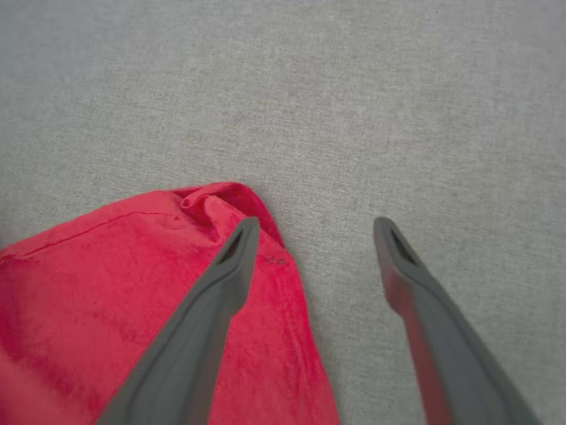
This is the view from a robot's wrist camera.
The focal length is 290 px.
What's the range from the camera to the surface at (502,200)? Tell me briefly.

Estimated at 16 cm.

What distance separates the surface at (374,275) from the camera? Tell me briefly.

It's roughly 17 cm from the lens.

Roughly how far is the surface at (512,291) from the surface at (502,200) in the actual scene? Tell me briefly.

It's about 5 cm.

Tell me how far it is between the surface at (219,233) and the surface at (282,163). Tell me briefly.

I'd say 6 cm.

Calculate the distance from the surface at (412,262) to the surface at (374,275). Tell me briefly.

Best guess: 9 cm.

